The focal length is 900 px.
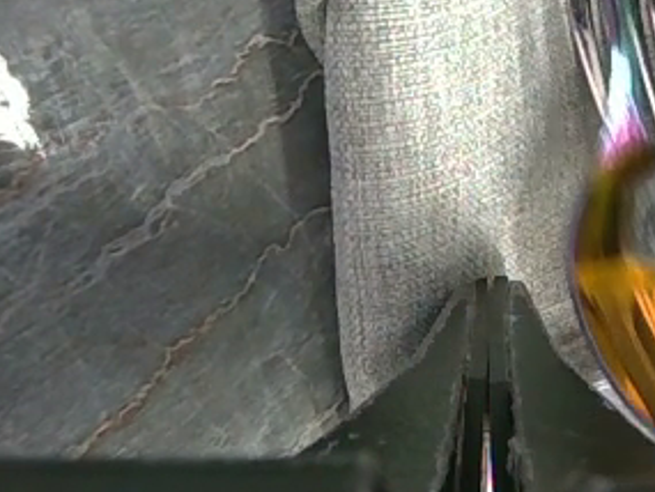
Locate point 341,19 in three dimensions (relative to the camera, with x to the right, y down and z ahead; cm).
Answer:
(0.2, -3.2, 12.7)

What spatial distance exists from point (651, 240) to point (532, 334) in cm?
3.2

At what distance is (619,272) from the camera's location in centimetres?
13.7

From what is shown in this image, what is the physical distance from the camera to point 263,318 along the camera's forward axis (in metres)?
0.142

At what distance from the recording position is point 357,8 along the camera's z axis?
0.127 metres

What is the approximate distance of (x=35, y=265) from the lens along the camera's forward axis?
0.395ft

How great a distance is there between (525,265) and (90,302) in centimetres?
6.9

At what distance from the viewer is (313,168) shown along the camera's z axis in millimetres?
140

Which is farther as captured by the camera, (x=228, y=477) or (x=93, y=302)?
(x=93, y=302)

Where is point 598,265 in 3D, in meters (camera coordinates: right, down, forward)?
(0.043, 0.003, 0.139)

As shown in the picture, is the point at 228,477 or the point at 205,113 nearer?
the point at 228,477

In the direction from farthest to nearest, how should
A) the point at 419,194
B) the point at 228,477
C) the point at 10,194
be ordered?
the point at 419,194, the point at 10,194, the point at 228,477

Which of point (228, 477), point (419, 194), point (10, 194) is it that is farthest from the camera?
point (419, 194)

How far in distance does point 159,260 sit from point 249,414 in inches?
1.18

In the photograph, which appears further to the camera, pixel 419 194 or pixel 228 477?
pixel 419 194

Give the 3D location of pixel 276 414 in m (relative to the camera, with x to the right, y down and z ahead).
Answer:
(-0.007, 0.026, 0.148)

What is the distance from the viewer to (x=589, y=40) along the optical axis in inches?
6.10

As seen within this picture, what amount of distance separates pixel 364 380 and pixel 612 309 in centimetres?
4.2

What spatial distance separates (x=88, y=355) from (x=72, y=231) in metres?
0.017

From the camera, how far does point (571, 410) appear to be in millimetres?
91

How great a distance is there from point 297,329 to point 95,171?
0.135 ft

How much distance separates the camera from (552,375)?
102mm

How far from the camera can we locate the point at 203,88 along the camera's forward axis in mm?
127
